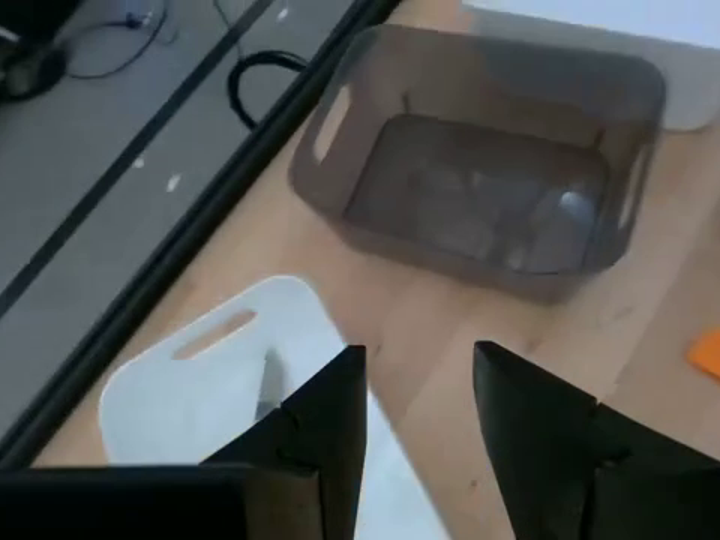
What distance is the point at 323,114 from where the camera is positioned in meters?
0.318

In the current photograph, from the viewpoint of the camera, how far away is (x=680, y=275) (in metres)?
0.299

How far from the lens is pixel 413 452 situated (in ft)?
0.978

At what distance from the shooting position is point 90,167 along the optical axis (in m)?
1.666

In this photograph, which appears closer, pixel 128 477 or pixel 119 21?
pixel 128 477

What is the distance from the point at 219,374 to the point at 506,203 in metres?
0.236

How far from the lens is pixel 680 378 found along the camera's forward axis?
0.912ft

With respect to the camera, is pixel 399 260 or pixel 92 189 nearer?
pixel 399 260

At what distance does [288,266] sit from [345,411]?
0.297 m

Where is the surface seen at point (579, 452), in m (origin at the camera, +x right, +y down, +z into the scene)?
(0.028, 0.023, 0.061)

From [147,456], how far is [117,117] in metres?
1.737

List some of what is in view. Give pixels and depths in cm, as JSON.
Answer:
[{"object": "white tub", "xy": [704, 68], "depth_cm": 27.2}]

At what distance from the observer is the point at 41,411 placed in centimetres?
35.4

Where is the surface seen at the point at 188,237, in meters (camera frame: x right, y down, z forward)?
(-0.132, -0.025, 0.375)

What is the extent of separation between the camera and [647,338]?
29.0 cm

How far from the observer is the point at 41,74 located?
75.10 inches

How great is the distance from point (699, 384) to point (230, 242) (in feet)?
1.089

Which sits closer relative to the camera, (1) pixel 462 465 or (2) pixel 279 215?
(1) pixel 462 465
